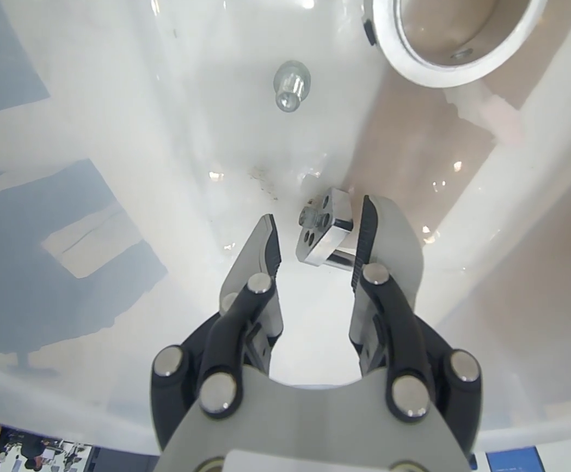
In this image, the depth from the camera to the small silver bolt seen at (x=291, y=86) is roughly 3 in.
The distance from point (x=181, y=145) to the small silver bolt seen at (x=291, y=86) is 2 in.
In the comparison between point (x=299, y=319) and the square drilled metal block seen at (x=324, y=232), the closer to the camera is the square drilled metal block seen at (x=324, y=232).
